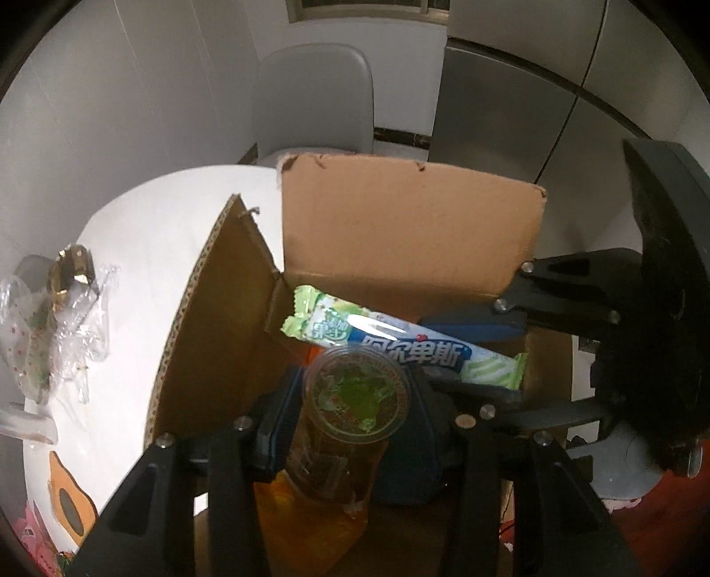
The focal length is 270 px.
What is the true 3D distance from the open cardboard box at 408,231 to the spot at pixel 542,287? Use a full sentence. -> The vector from the open cardboard box at 408,231 to the spot at pixel 542,287 has a length of 3 inches.
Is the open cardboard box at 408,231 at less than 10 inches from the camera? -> Yes.
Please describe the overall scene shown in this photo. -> Black gripper jaws hold a clear container with a round lid above an open box, in which a green and white packet with blue areas is also visible. The box is near a white table with crumpled clear plastic on its left side. A grey chair and large grey panels can be seen in the background.
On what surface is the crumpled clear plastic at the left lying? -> A white tabletop.
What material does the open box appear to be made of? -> The open box appears to be made of brown corrugated cardboard.
